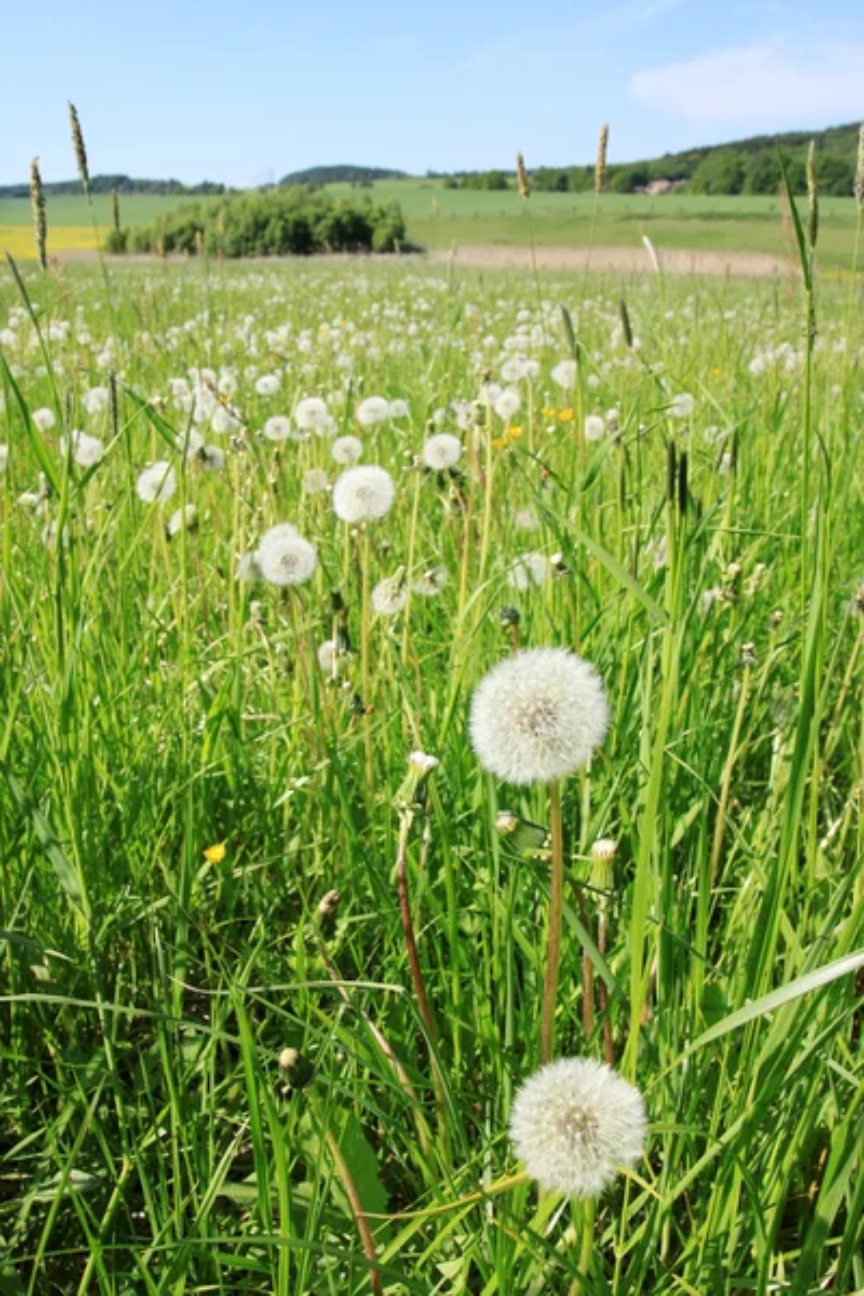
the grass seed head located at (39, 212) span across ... 0.6 cm.
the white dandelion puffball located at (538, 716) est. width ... 4.5 cm.
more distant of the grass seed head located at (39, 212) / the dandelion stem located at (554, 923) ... The grass seed head.
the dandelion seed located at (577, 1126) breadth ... 4.0 cm.
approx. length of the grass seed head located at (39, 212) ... 5.9 cm.
